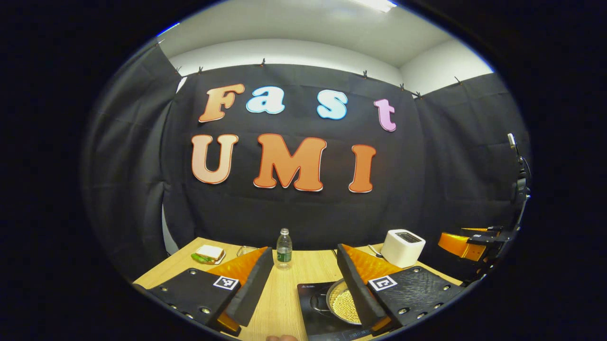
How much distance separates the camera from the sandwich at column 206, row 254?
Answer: About 452 millimeters from the camera.
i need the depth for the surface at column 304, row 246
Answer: Its depth is about 804 millimeters.
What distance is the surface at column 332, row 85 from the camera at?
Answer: Roughly 821 millimeters.
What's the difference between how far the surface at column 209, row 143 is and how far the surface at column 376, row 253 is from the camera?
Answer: Approximately 140 millimeters.
